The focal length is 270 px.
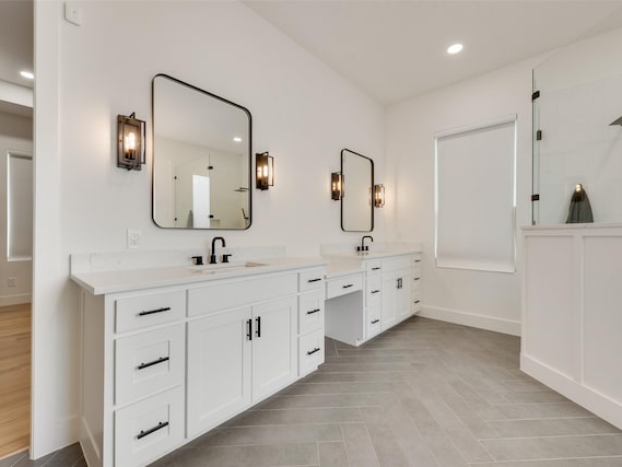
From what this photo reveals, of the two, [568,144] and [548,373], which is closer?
[548,373]

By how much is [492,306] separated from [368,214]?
190 cm

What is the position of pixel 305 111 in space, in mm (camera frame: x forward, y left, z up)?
(2979, 57, 1331)

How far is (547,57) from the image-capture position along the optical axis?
2.98 metres

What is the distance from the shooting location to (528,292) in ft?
7.55

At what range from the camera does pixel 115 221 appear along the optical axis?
1.67m

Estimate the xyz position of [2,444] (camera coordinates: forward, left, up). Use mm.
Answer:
(1492, 1655, -1133)

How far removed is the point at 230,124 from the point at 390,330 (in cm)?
282

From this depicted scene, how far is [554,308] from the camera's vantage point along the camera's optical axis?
2072 millimetres

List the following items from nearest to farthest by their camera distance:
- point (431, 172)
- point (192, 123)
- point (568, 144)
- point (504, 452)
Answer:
point (504, 452) < point (192, 123) < point (568, 144) < point (431, 172)

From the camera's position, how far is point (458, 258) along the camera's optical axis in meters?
3.62

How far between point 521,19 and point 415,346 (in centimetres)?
328

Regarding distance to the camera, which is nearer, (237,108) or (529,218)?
(237,108)

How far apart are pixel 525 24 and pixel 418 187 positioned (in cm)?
195

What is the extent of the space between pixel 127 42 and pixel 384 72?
9.08 feet

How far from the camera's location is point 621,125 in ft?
7.90

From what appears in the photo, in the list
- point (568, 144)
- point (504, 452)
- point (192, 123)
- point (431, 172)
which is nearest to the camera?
point (504, 452)

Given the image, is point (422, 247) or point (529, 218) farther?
point (422, 247)

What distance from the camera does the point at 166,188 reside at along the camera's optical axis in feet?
6.20

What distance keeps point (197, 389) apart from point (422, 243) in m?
3.35

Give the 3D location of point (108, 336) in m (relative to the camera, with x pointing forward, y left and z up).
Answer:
(1.15, 0.84, -0.43)

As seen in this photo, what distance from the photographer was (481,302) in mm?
3376

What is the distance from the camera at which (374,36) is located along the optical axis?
9.02 ft
